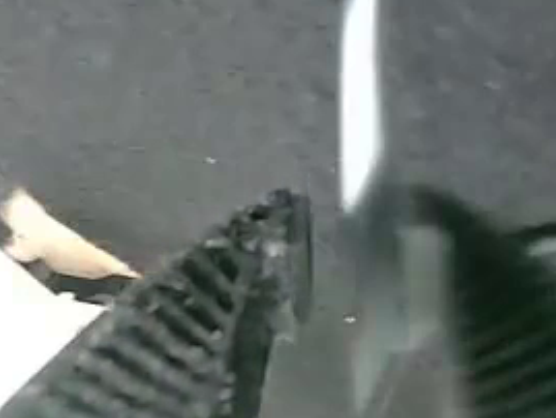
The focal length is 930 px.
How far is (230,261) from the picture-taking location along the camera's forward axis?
118mm

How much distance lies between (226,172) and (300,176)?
1.8 centimetres

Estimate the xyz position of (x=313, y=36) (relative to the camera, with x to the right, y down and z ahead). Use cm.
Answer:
(0.7, -3.3, 17.9)

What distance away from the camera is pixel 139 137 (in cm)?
21.7

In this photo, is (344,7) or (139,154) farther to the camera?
(139,154)

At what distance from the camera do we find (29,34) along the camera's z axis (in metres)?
0.208

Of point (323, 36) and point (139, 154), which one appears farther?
point (139, 154)

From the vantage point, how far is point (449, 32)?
16.6 cm

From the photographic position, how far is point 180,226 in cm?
23.3

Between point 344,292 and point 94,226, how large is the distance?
6.7 cm

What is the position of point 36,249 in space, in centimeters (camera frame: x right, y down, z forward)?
(-6.4, 1.0, 26.2)

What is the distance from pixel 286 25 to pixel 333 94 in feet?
0.057

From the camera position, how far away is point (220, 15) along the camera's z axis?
184mm

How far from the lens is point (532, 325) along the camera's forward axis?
0.338ft

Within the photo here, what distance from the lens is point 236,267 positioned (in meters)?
0.117

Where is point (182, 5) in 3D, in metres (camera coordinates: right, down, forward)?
(-0.019, -0.041, 0.186)

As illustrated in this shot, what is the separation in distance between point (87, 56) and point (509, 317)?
0.130 meters

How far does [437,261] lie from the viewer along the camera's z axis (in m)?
0.116

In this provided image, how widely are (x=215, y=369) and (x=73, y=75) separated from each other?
0.125 m
